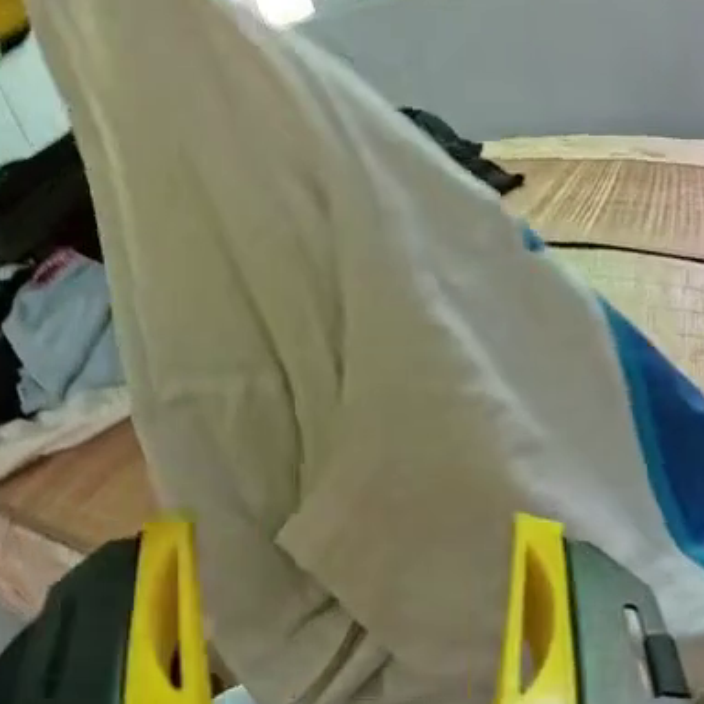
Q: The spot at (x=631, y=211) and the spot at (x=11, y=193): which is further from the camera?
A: The spot at (x=631, y=211).
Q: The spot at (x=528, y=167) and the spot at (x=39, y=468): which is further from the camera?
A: The spot at (x=528, y=167).
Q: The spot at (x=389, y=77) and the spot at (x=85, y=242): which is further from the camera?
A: The spot at (x=389, y=77).
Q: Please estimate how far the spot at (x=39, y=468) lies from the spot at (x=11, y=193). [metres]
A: 0.518 m.
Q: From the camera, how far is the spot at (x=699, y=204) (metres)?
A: 0.985 m.
